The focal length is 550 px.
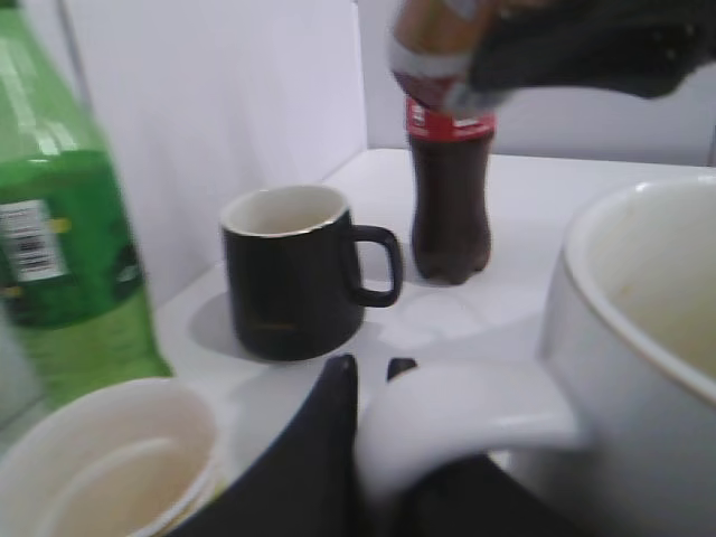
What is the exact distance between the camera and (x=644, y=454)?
68mm

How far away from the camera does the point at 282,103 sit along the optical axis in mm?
528

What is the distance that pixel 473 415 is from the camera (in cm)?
7.2

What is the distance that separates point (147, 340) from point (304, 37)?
383 mm

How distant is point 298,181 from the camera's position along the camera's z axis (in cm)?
57.3

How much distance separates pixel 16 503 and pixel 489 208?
1.437 feet

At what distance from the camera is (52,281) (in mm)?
222

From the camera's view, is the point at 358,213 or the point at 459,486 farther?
the point at 358,213

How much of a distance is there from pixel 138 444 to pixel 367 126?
55.8 centimetres

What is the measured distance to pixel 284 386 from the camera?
32.6 centimetres

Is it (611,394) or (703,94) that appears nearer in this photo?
(611,394)

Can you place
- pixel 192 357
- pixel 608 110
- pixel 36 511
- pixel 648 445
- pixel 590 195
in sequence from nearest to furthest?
1. pixel 648 445
2. pixel 36 511
3. pixel 192 357
4. pixel 590 195
5. pixel 608 110

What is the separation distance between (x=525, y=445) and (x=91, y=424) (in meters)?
0.18

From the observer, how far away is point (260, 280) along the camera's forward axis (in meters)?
0.32

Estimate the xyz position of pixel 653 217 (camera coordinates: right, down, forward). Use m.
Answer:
(0.057, -0.006, 0.107)

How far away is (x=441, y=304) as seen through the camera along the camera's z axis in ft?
1.27

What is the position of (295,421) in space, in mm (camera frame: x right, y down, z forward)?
(-10, 28, 90)
